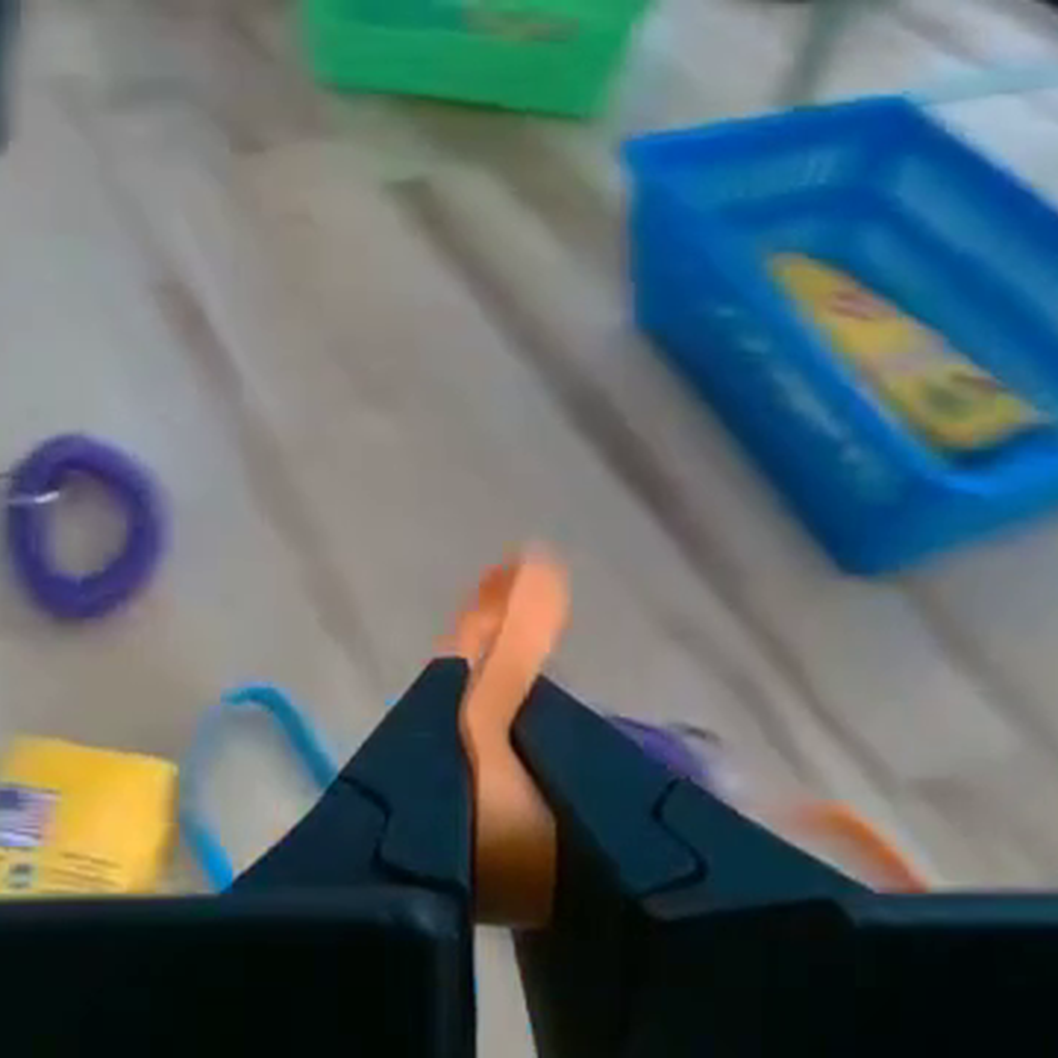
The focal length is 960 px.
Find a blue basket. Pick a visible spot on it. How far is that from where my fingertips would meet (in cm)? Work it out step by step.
Where the fingertips would meet: at (497, 689), depth ≈ 10.9 cm
Blue basket: at (844, 180), depth ≈ 33.1 cm
Ahead = object depth − fingertip depth = 33.1 − 10.9 = 22.2 cm
Right of the fingertips ≈ 14.3 cm
Down from the fingertips ≈ -13.9 cm
Total distance = √(ahead² + right² + down²) = √(22.2² + 14.3² + (-13.9)²) = 29.8 cm
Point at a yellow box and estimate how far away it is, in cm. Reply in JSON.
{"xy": [80, 806], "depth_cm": 20.1}
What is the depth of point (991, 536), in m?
0.275
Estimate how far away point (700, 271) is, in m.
0.275
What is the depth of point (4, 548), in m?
0.259
